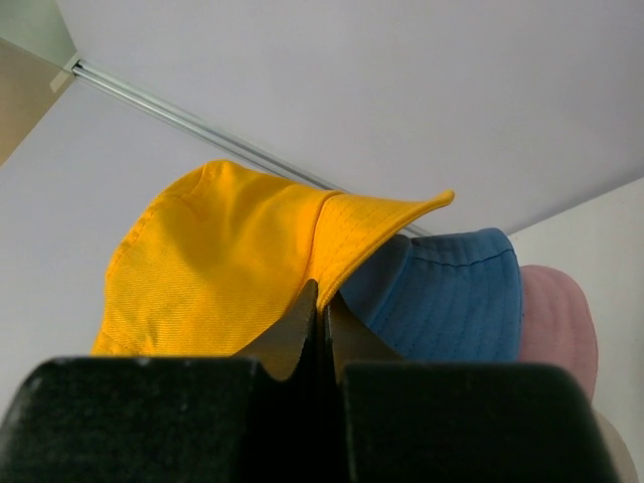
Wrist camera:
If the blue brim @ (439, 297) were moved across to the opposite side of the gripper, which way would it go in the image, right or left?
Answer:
Left
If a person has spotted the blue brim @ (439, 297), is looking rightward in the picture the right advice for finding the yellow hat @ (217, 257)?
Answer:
No
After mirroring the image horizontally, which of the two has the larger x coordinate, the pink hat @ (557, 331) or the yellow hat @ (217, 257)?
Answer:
The yellow hat
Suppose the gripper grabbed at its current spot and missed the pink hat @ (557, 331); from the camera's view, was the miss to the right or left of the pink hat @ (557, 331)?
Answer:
Left
